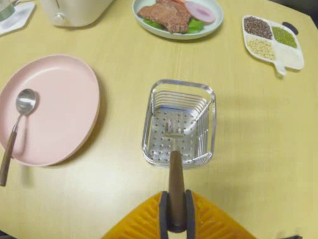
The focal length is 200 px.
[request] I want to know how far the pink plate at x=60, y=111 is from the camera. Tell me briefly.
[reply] Around 31.4 centimetres.
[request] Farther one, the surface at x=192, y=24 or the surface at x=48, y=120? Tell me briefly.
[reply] Looks like the surface at x=192, y=24.
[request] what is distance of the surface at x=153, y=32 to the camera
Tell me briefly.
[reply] Roughly 37.0 centimetres from the viewpoint.
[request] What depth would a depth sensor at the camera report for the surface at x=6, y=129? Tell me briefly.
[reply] About 29.0 centimetres.
